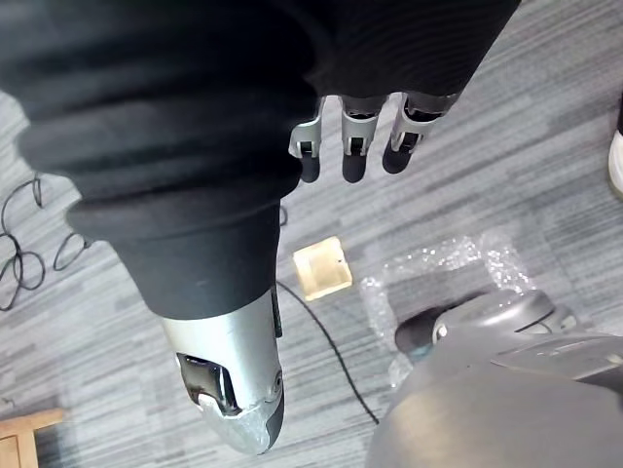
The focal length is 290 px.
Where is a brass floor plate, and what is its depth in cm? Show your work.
Location: (323, 270)
Edge pixels: (313, 244), (330, 293)
Size in pixels = √((330 - 313)² + (293 - 244)²) = 52 px
True size ≈ 11.4 cm
Distance from the camera = focal length · true size / size in pixels = 290 · 11.4 / 52 = 63.6 cm
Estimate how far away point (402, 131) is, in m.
0.148
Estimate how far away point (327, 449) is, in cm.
57.1
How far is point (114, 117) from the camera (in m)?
0.045
